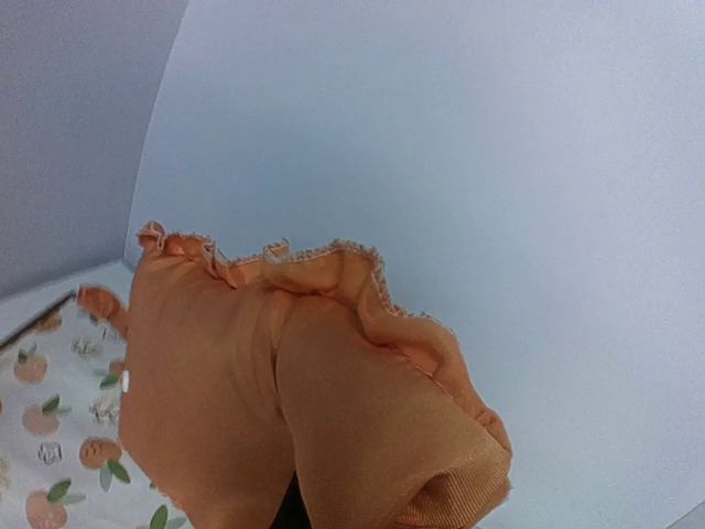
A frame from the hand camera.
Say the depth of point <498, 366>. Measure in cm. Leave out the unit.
44.4

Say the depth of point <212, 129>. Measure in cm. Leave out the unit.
53.0

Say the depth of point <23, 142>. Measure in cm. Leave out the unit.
38.9

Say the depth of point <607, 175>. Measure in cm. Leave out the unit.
33.1

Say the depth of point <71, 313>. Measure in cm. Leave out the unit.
37.3

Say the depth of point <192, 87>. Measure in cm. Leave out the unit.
52.6

